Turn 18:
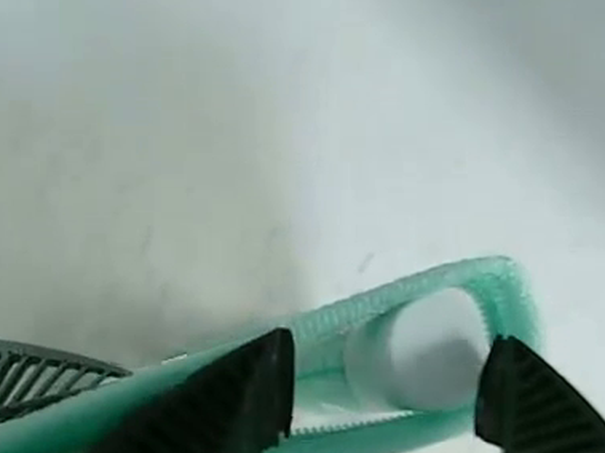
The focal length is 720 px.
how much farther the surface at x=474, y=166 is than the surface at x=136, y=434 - 27.1 cm
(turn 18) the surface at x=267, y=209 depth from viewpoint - 34.9 cm
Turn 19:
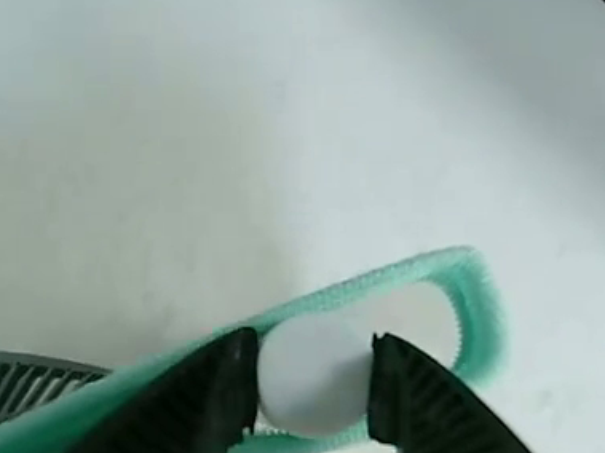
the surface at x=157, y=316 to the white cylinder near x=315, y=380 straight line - 22.4 cm
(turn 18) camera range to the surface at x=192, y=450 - 10.1 cm
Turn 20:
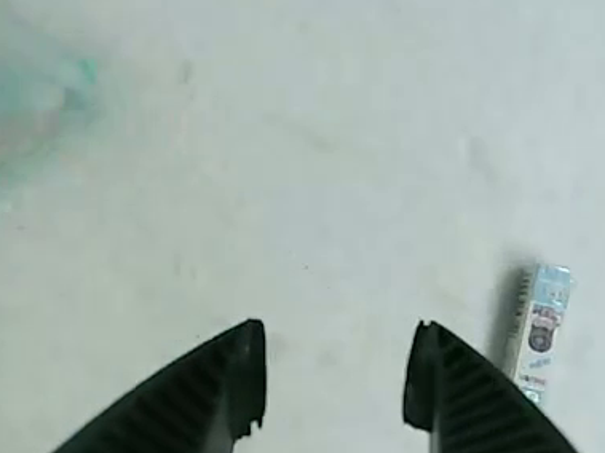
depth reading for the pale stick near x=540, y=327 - 32.5 cm
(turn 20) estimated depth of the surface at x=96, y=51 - 30.1 cm
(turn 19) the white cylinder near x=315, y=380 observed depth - 12.9 cm
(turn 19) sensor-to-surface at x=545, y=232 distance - 38.3 cm
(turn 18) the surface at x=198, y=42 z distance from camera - 36.8 cm
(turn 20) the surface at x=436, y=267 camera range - 33.0 cm
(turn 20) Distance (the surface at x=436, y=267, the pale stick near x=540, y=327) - 5.5 cm
